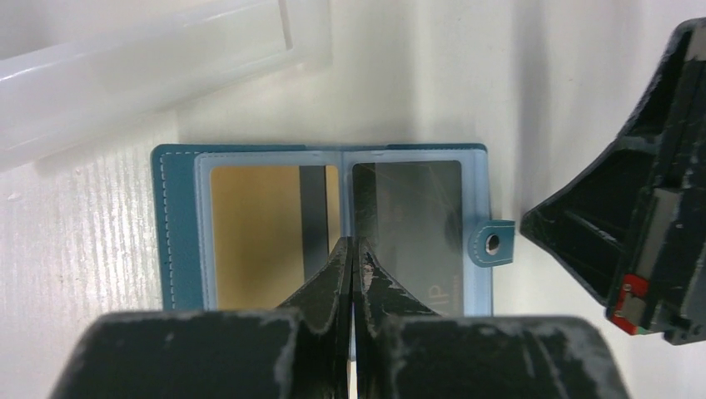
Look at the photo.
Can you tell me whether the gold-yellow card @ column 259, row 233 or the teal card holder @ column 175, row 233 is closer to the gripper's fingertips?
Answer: the gold-yellow card
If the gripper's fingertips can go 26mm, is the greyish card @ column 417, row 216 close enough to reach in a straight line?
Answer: no
